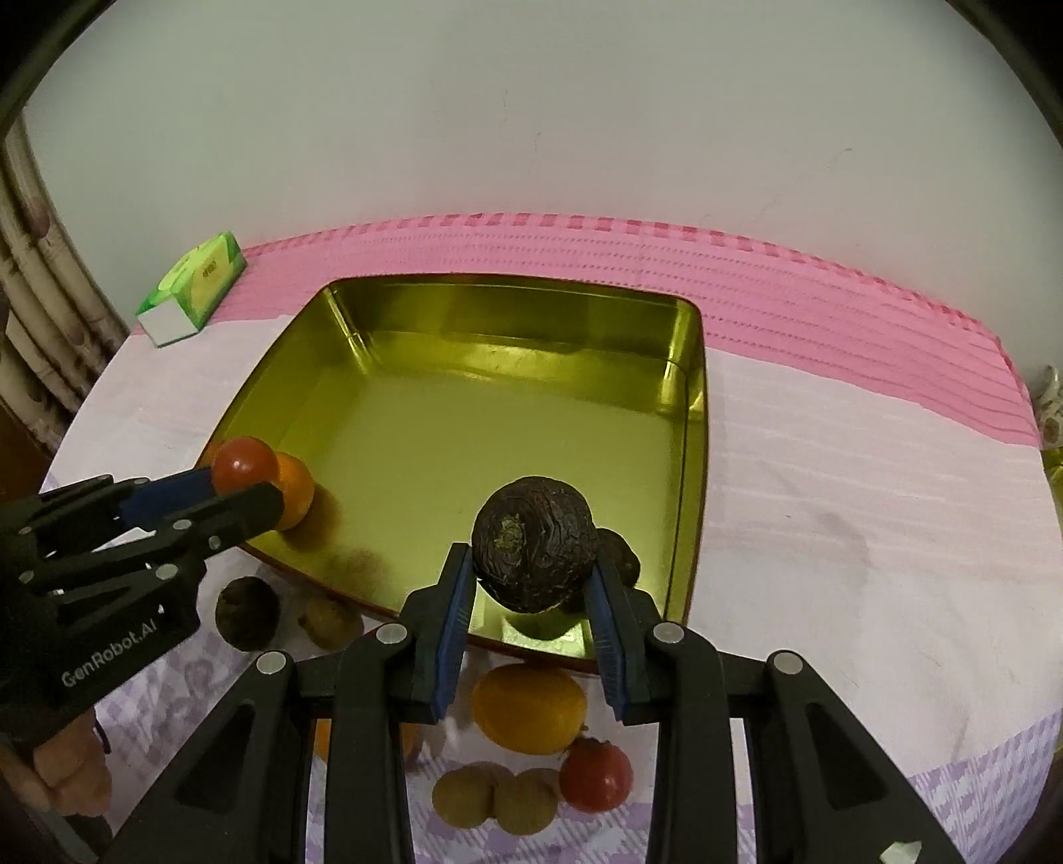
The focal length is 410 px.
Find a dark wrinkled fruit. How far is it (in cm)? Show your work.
Location: (533, 532)
Edge pixels: (515, 481), (553, 606)
Apparent size = √((553 - 515)² + (606 - 481)²) = 131 px
Real size ≈ 3.6 cm
Distance from the camera = focal length × real size / apparent size = 410 × 3.6 / 131 = 11.3 cm
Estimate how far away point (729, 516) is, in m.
0.175
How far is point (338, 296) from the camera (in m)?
0.243
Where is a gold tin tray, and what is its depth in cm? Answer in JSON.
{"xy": [418, 394], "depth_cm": 23.6}
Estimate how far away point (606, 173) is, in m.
0.293
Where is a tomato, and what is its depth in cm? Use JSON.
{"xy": [596, 781], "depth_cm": 10.5}
